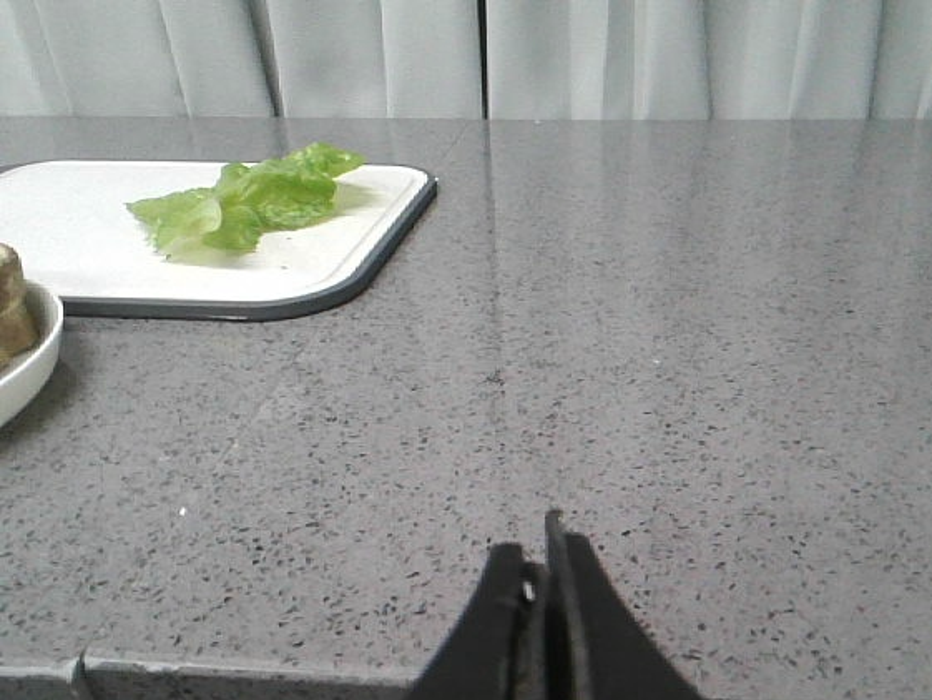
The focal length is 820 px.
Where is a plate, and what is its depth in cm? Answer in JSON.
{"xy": [27, 373], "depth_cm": 29.3}
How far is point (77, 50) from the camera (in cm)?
75.6
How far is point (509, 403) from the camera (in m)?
0.306
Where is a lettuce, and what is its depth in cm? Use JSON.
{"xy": [286, 192], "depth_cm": 47.5}
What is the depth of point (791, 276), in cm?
41.1
